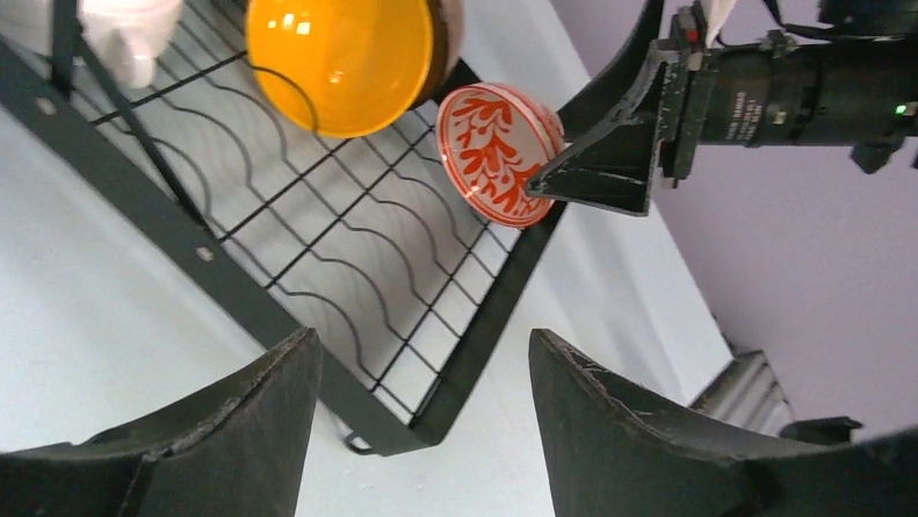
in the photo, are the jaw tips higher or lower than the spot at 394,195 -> Lower
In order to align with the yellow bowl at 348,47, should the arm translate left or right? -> Left
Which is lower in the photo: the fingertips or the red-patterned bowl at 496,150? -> The fingertips
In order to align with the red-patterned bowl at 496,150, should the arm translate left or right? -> Right
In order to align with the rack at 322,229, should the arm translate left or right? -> Left
